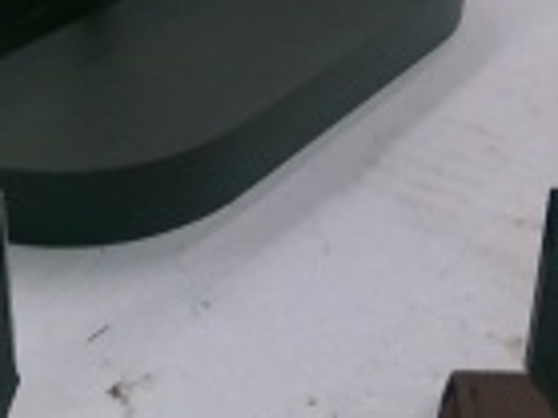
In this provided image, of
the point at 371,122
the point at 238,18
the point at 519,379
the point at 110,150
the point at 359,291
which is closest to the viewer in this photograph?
the point at 519,379

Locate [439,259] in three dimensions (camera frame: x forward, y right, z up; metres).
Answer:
(0.282, 0.050, -0.016)

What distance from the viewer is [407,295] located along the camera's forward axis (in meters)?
0.268

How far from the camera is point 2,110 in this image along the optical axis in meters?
0.330

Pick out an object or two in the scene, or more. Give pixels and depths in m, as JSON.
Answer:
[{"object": "black oval tray", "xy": [150, 62], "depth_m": 0.366}]

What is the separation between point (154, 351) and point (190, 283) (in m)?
0.029

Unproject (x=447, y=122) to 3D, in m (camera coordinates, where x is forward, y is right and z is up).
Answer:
(0.344, 0.064, 0.033)

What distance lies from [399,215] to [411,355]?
63 millimetres

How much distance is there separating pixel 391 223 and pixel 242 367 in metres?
0.081

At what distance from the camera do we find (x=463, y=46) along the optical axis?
39.3cm

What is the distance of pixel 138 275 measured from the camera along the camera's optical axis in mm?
266

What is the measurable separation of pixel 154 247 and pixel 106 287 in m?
0.024

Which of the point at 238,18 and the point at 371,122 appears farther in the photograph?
the point at 238,18

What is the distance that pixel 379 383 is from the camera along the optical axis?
240 mm

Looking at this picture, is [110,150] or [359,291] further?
[110,150]

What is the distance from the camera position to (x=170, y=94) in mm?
346

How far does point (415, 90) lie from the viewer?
14.26 inches

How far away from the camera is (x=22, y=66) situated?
1.171 feet
